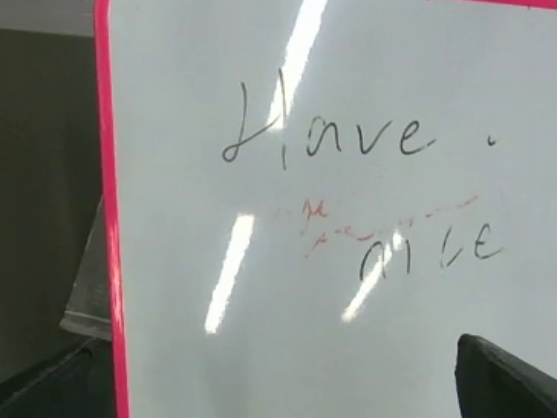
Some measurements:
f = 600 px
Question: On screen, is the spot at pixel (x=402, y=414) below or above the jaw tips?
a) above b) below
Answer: b)

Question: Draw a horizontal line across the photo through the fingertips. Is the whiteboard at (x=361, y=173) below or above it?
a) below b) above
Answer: b)

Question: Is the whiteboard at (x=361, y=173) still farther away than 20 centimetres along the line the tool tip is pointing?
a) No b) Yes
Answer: a)

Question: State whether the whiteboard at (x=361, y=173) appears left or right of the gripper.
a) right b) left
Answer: a)

